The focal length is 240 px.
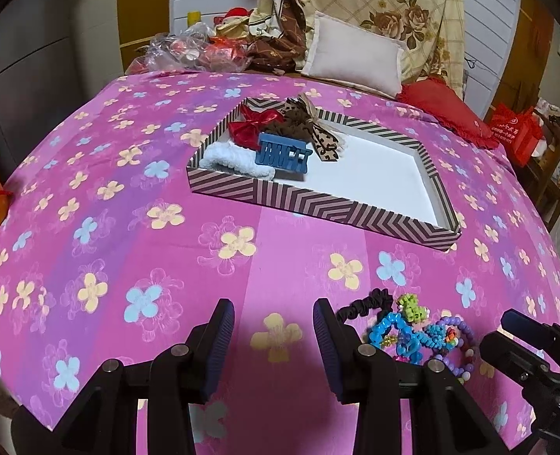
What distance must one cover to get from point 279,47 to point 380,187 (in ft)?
2.48

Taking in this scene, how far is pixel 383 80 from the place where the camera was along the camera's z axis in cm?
74.1

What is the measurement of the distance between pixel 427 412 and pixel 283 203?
22.7 centimetres

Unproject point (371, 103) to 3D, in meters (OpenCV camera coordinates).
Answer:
(0.242, -0.330, 0.540)

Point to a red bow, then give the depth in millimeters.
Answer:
(251,124), 340 millimeters

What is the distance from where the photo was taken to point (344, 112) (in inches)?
17.35

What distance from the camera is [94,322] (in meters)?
0.16

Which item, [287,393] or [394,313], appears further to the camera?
[394,313]

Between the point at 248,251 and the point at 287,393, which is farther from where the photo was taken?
the point at 248,251

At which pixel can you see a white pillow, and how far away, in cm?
(352, 56), 73.0 cm

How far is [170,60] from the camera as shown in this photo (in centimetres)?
61.8

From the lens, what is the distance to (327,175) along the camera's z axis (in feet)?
1.02

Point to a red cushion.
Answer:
[442,107]

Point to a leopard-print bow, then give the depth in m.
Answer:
(313, 128), 0.340 m

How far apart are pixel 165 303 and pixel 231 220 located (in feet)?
0.36

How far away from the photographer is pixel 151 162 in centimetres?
29.9

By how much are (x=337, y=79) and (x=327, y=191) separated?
2.381 feet

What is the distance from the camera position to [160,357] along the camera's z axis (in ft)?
0.23

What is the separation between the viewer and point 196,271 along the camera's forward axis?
0.674ft

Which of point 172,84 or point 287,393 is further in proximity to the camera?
point 172,84

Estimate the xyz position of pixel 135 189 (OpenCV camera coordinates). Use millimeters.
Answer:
(-185, -51, 264)

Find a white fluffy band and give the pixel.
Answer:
(232, 157)
